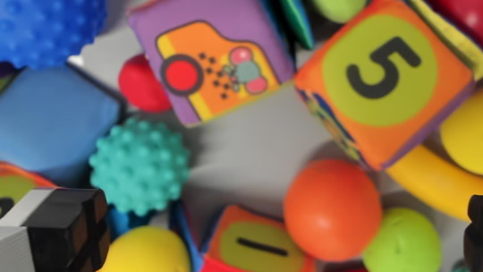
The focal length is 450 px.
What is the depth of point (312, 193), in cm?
31.6
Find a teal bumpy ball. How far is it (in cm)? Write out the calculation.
Position in the image: (139, 163)
Edges: (119, 210), (160, 122)
Size in the image = sqrt((160 - 119)^2 + (210 - 122)^2) = 97 px
Actual size: about 6.5 cm
Distance = focal length * actual size / size in the image = 450 * 6.5 / 97 = 30.2 cm
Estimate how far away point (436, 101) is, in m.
0.25
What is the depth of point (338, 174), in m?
0.32
